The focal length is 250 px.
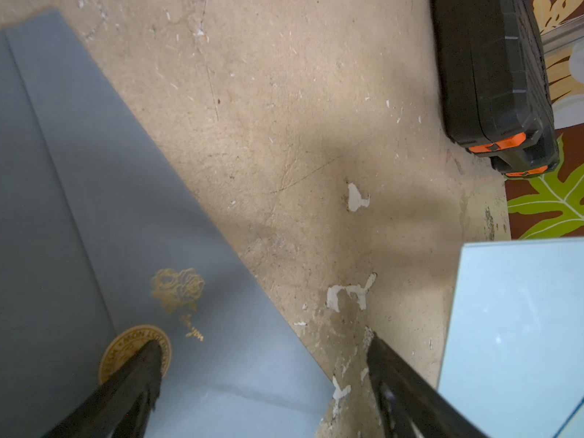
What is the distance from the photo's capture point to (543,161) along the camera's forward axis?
1.508 ft

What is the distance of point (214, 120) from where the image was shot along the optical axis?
121mm

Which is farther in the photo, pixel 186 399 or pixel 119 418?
pixel 186 399

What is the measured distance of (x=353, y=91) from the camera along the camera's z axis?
0.210 m

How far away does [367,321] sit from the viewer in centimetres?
19.3

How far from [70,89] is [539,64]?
67.9 centimetres

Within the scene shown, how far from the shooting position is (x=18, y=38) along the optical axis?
0.240 ft

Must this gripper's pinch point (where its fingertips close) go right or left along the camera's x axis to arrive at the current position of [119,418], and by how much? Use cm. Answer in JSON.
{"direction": "left", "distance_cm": 3.9}

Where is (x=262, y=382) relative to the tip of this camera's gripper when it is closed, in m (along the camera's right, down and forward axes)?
(-0.006, 0.030, 0.031)

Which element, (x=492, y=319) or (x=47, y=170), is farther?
(x=492, y=319)

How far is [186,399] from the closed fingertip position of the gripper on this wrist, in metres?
0.042

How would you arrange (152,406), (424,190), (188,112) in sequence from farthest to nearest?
1. (424,190)
2. (188,112)
3. (152,406)

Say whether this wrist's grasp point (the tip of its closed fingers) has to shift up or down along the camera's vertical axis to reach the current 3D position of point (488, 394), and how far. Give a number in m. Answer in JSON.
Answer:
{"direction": "down", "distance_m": 0.018}

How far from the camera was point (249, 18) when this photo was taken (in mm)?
142

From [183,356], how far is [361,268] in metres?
0.137

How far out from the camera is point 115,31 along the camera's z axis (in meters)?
0.093

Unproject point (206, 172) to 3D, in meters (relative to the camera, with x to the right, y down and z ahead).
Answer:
(-0.042, -0.021, 0.115)

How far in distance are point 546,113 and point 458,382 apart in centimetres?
52.3

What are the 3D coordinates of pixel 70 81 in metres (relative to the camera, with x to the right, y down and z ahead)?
(-0.082, -0.048, 0.082)

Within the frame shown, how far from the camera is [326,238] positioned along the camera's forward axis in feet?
0.560

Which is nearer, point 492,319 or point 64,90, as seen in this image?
point 64,90

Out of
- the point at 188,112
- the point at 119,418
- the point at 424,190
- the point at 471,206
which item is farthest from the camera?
the point at 471,206

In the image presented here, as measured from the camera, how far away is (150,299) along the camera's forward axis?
0.311 ft

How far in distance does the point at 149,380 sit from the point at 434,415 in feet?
0.284

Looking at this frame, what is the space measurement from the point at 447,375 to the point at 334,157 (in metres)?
0.132

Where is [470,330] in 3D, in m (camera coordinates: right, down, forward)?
(0.067, 0.039, 0.101)

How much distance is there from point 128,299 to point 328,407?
0.444 ft
